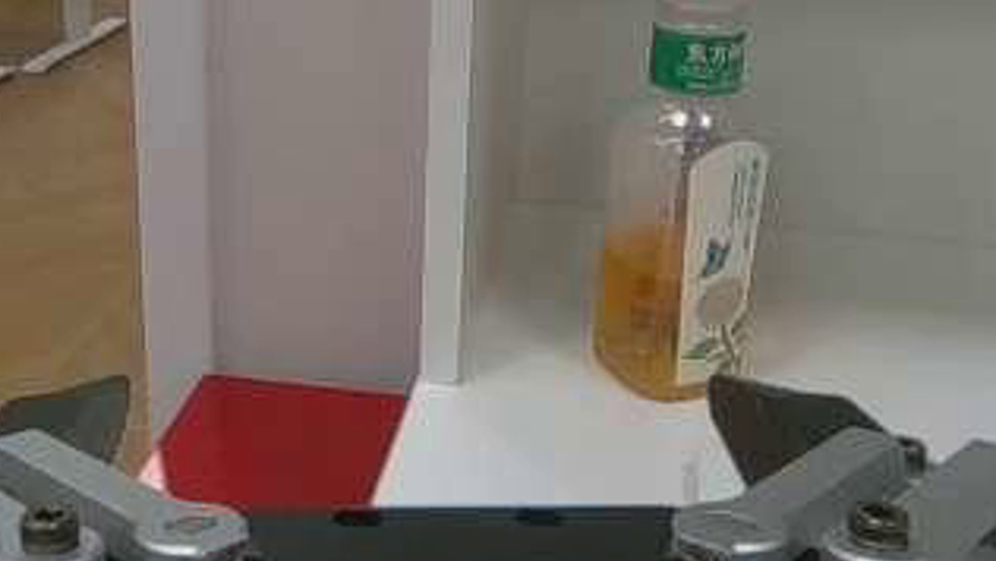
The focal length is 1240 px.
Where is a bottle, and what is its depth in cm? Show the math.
Position in the image: (685, 193)
Endpoints: (613, 167), (763, 184)
Size in pixels = √((763 - 613)² + (184 - 167)²) = 151 px
True size ≈ 6.6 cm
Depth = focal length × true size / size in pixels = 1240 × 6.6 / 151 = 54.2 cm
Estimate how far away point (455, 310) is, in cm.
56.8
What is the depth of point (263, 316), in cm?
88.0
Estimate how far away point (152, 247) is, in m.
0.88
